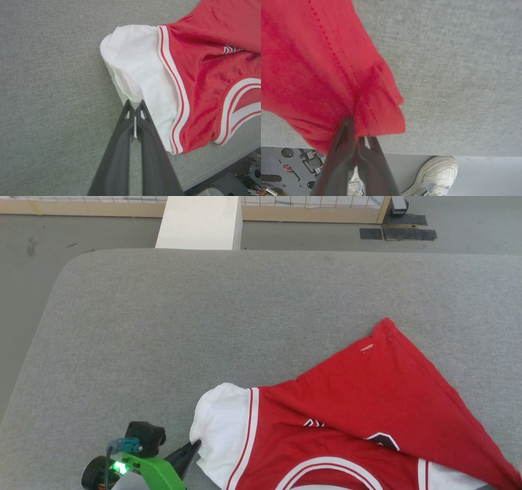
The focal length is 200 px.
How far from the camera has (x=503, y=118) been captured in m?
0.164

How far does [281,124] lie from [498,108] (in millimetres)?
153

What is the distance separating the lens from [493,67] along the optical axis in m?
0.135

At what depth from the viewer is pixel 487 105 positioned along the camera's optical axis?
0.153 m

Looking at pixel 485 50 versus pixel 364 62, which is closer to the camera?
pixel 364 62

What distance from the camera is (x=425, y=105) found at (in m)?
0.141

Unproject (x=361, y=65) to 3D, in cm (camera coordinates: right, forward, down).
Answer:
(-1.6, 10.4, -1.7)

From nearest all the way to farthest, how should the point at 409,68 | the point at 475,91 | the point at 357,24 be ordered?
the point at 357,24 < the point at 409,68 < the point at 475,91

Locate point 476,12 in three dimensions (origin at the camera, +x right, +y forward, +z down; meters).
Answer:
(0.042, 0.111, -0.043)

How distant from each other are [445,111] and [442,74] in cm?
3.1

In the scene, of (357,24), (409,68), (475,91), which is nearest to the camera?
(357,24)

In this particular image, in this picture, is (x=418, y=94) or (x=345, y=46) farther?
(x=418, y=94)

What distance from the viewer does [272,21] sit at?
0.084 m

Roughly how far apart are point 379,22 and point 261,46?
6.1 cm

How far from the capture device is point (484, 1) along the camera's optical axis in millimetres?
109

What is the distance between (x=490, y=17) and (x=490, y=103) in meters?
0.061

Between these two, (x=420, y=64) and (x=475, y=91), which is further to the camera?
(x=475, y=91)

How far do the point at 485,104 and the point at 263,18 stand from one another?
0.146 metres

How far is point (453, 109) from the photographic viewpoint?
0.488 ft

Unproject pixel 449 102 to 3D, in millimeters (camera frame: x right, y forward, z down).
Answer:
(38, 144, 3)

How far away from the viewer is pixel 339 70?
0.330 ft

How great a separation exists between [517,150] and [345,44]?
0.174m

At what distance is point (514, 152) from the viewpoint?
19.2 cm
